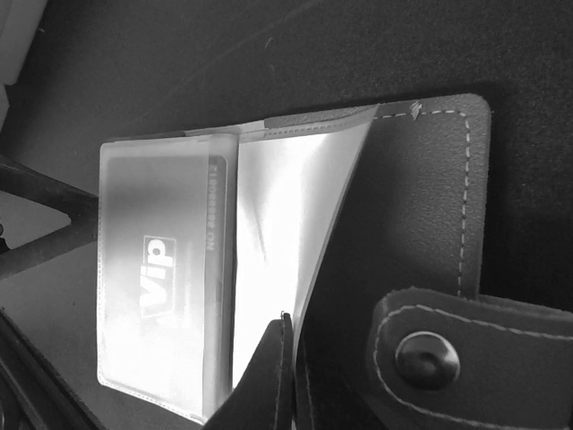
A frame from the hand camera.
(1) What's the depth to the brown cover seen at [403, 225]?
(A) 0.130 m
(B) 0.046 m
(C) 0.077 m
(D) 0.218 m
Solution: C
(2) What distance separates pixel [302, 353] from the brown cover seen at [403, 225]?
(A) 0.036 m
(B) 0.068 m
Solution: A
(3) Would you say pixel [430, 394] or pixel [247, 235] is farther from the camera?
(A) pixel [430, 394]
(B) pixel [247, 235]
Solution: B
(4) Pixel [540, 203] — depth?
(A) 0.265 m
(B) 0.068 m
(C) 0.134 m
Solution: B
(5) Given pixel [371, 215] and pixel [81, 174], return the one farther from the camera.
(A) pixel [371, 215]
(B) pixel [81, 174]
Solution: B
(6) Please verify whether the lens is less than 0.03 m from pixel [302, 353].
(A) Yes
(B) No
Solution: B
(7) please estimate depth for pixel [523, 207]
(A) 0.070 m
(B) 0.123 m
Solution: A
